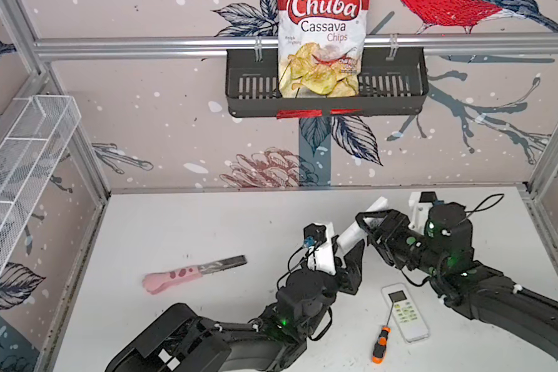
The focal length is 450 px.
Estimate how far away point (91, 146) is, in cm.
116.7
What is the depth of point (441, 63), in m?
1.015
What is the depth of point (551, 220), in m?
1.223
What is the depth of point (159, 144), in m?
1.180
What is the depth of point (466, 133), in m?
1.158
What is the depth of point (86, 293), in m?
1.045
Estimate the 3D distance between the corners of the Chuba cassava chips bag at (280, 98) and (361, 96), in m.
0.164
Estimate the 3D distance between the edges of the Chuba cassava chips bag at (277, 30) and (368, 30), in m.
0.174
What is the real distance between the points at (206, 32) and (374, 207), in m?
0.506
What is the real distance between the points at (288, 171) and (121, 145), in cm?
44.3
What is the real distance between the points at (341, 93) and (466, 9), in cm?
31.1
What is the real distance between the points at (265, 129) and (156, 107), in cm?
26.9
